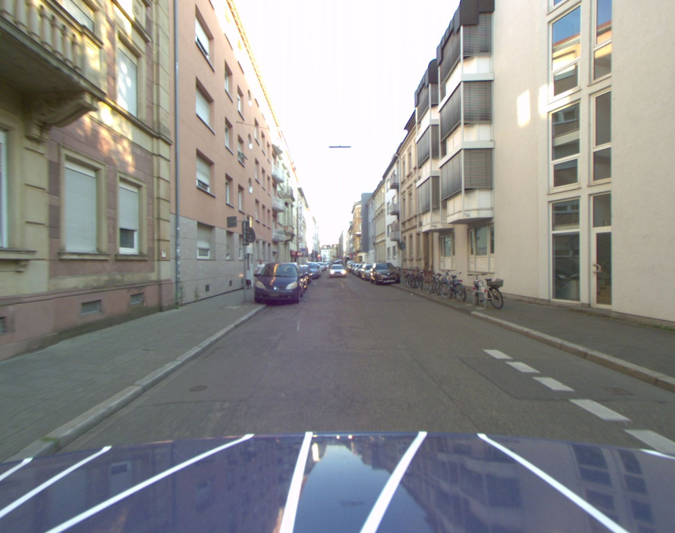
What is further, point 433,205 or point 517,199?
point 433,205

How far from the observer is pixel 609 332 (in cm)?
814

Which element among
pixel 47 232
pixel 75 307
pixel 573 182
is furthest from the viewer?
pixel 573 182

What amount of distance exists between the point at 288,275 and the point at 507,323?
8424 millimetres

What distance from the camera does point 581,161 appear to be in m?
10.5

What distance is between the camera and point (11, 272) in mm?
4732

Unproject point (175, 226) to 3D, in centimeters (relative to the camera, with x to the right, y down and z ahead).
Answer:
(-522, -128, 1030)

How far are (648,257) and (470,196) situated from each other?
7.68 meters

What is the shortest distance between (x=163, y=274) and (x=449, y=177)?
13.2 metres

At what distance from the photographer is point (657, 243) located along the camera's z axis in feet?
25.1

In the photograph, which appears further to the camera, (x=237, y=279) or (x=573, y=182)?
(x=237, y=279)

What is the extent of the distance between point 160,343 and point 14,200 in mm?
3460

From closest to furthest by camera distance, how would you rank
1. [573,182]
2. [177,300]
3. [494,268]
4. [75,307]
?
[75,307]
[177,300]
[573,182]
[494,268]

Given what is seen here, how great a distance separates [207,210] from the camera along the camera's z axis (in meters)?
13.1

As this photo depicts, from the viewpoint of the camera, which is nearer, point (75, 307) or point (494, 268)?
point (75, 307)

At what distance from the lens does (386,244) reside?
4322 cm

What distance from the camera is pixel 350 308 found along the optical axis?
12348 mm

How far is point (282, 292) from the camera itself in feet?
40.5

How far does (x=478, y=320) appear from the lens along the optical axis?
10069 millimetres

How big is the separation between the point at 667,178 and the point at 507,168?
6.50m

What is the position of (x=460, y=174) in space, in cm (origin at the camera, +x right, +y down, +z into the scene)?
(516, -395, 1497)

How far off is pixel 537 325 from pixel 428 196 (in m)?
12.0

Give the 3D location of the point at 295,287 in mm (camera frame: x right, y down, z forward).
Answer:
(-1654, 794, 12561)
